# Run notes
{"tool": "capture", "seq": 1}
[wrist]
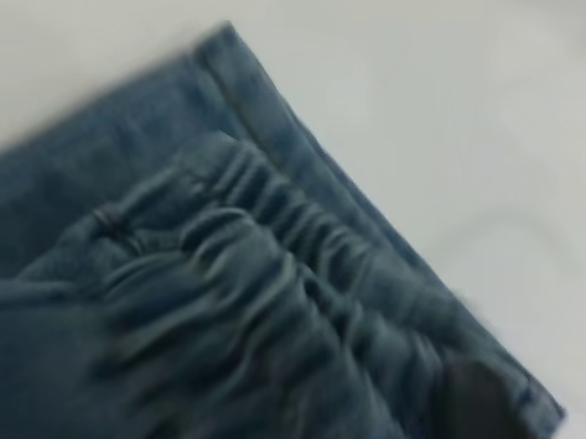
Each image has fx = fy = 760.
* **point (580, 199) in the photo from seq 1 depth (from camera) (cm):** 33.0
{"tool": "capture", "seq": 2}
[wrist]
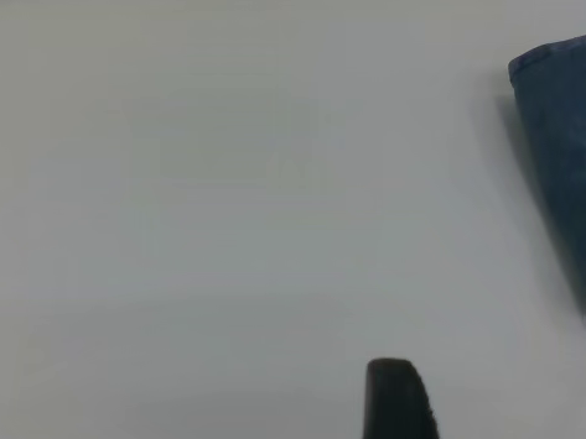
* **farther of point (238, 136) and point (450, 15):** point (450, 15)
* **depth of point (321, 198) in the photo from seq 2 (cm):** 56.7
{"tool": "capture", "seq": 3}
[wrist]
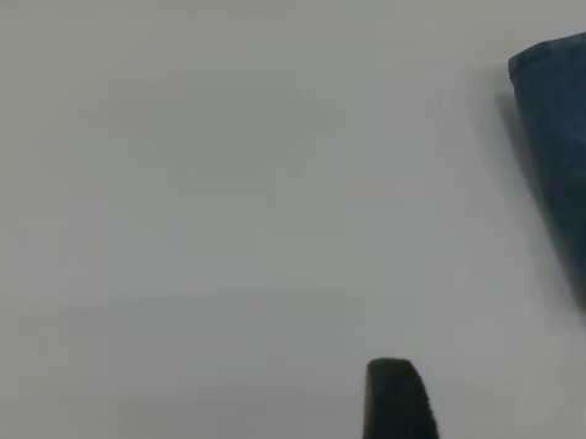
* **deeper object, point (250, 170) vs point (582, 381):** point (250, 170)
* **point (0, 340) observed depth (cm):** 47.0
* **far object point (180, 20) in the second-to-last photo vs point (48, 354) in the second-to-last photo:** point (180, 20) in the second-to-last photo
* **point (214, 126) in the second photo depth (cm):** 59.9
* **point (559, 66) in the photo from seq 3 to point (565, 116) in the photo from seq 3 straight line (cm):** 5.4
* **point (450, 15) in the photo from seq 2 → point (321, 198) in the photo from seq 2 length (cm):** 25.7
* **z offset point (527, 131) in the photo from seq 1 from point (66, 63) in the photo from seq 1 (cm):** 4.5
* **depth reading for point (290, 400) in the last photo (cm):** 46.0
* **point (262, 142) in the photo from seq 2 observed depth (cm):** 59.1
